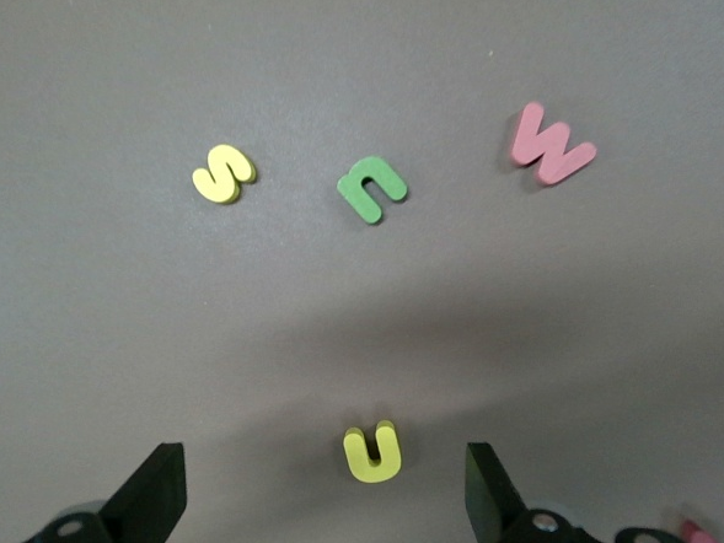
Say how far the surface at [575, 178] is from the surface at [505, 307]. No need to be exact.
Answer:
6 cm
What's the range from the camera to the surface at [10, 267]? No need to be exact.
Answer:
21 cm
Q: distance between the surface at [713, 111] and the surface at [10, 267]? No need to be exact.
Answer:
32 cm
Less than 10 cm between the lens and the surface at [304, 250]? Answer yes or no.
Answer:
no
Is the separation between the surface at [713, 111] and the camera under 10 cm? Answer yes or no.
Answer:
no
